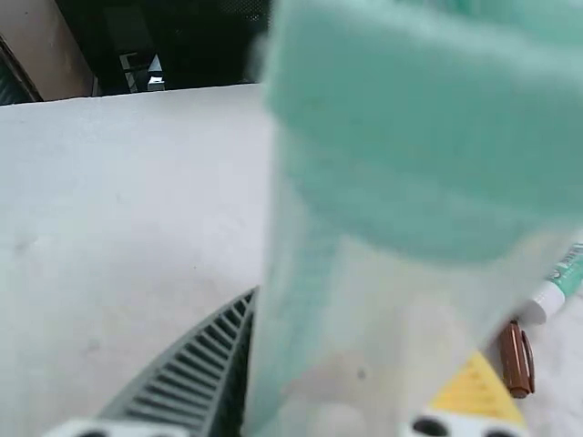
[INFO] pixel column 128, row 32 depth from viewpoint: 146.4 cm.
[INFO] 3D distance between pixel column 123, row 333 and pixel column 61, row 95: 100.4 cm.
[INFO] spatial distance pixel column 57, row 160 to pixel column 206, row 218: 15.9 cm.
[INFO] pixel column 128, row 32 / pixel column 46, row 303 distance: 145.7 cm.
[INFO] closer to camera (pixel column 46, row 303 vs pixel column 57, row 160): Pixel column 46, row 303.
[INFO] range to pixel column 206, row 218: 31.8 cm.
